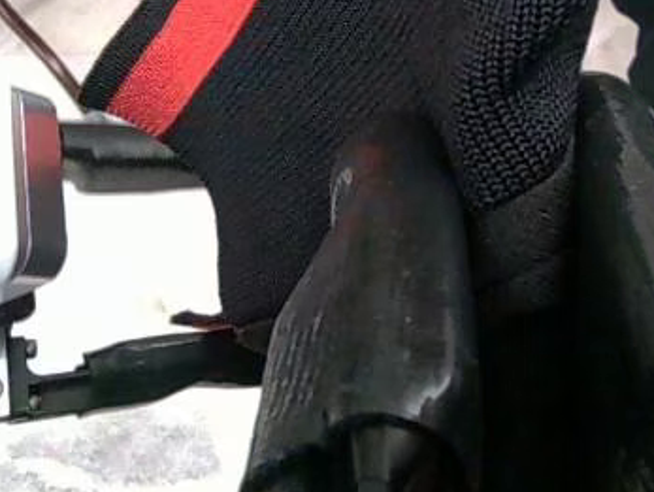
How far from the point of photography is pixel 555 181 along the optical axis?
7.0 cm

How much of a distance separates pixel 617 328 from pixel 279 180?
0.08m

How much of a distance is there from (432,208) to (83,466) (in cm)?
91.9

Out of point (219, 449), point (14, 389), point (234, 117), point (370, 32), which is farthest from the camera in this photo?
point (219, 449)

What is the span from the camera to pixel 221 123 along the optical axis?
14.1 cm

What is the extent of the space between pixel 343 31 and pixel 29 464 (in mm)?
905

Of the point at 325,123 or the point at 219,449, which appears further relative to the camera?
the point at 219,449

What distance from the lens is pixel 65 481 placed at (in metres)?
0.90

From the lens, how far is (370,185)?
0.07 meters

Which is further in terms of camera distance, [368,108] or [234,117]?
[234,117]

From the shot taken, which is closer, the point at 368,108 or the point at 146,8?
the point at 368,108

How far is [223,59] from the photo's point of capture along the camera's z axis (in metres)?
0.13

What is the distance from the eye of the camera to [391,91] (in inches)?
4.10

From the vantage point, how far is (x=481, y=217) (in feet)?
0.24

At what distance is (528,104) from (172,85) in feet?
0.31

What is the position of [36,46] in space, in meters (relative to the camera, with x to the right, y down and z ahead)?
(-0.393, -0.271, 1.033)

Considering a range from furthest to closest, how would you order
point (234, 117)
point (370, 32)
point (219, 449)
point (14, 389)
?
1. point (219, 449)
2. point (14, 389)
3. point (234, 117)
4. point (370, 32)

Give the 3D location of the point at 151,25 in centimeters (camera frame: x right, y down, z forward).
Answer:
(-3.4, -4.3, 14.6)

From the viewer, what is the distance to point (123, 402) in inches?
8.23

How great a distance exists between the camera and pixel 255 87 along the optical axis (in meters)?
0.13

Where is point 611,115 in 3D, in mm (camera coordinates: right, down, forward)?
(27, -12, 71)

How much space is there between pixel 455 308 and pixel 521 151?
1.9 centimetres
